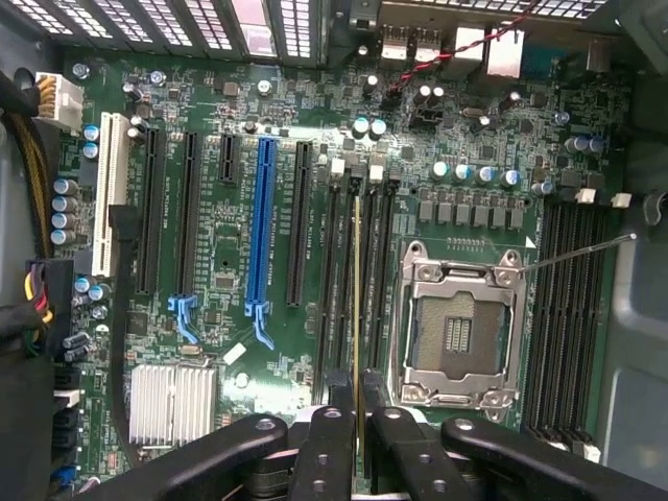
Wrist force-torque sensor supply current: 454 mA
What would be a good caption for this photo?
A robot gripper reaches toward a green computer motherboard inside its case.
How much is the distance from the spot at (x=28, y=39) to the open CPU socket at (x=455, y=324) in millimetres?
271 millimetres
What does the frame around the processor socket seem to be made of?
It seems to be made of silvery metal.
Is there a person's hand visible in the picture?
No, no person's hand is visible.
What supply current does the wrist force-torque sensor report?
It reports a supply current of 454 mA.
